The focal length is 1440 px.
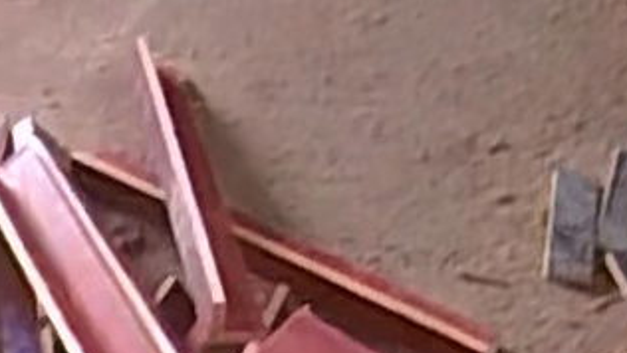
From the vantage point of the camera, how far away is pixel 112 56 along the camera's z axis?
5.603 feet

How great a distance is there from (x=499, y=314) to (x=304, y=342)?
90.0 cm

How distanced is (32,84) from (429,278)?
534 mm

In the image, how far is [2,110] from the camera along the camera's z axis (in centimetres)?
169.2

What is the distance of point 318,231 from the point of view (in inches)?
60.68

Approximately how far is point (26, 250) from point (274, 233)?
264 millimetres

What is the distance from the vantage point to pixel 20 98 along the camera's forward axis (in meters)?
1.702

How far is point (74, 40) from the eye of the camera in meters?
1.704

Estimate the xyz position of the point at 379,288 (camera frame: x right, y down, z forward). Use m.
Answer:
(0.067, 0.114, 1.460)

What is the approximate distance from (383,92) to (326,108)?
0.070 meters

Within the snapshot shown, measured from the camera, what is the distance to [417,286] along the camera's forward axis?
151.8 cm

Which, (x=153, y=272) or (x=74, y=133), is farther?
(x=74, y=133)

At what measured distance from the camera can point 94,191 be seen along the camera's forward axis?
1543 millimetres

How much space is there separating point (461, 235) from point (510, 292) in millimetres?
90

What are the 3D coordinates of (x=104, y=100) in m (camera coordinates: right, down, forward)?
(-0.244, -0.089, 1.670)

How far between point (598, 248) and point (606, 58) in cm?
32.2

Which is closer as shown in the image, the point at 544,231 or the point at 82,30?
the point at 544,231

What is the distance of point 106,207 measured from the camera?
1530mm

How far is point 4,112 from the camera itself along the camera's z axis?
1.689 metres

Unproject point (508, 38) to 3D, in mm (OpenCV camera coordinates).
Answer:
(235, -166, 1753)
